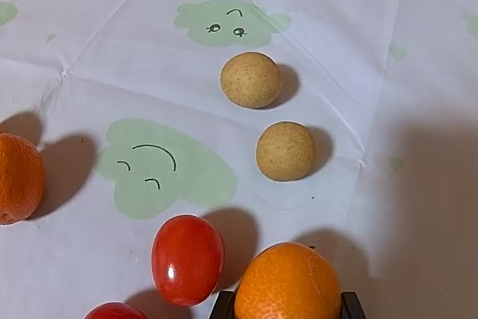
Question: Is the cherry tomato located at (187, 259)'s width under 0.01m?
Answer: nope

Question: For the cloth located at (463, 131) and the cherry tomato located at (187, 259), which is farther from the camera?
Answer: cloth

